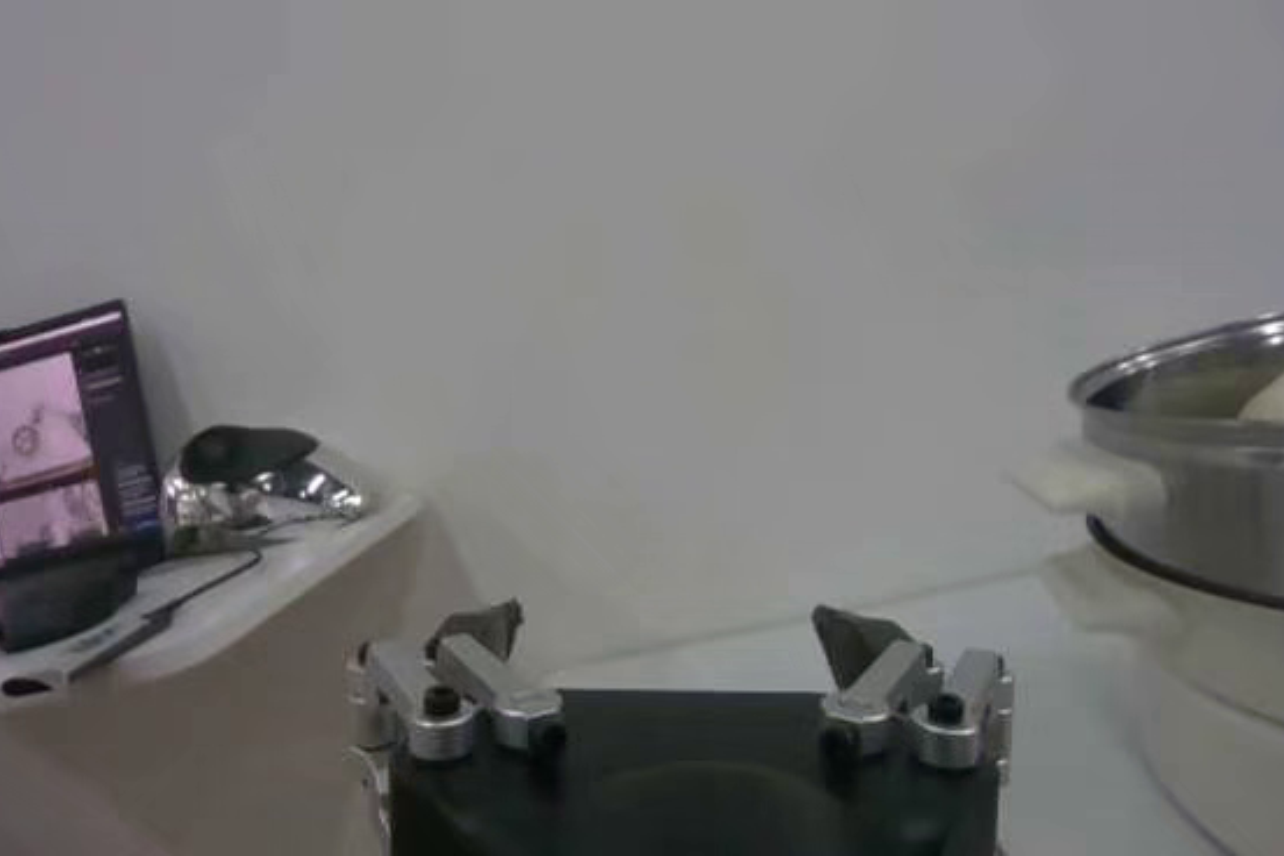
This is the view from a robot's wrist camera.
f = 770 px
Operator: What's the depth of the handle at [1082, 480] in this frame?
Robot: around 33.8cm
Operator: Can you tell how far the laptop is from the camera?
Robot: around 69.7cm
Operator: Estimate the real-world distance between the laptop at [26, 471] and the handle at [1082, 480].
Robot: around 84.0cm
